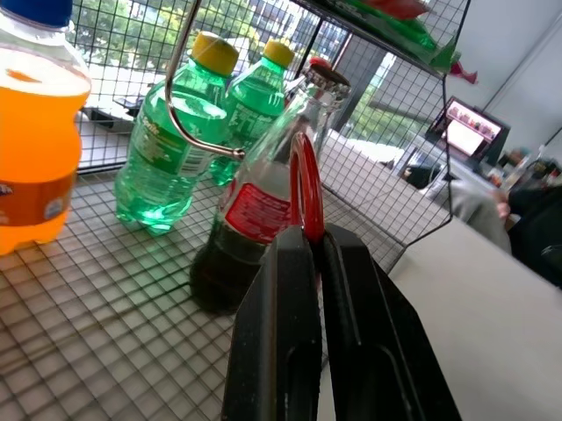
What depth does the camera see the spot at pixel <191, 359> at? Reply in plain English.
The depth of the spot at pixel <191, 359> is 22.0 cm.
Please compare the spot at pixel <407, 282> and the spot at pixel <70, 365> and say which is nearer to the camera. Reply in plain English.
Comparing the spot at pixel <407, 282> with the spot at pixel <70, 365>, the nearer to the camera is the spot at pixel <70, 365>.
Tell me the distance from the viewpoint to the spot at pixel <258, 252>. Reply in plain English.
Along the camera's viewing axis, the spot at pixel <258, 252> is 21.9 cm out.
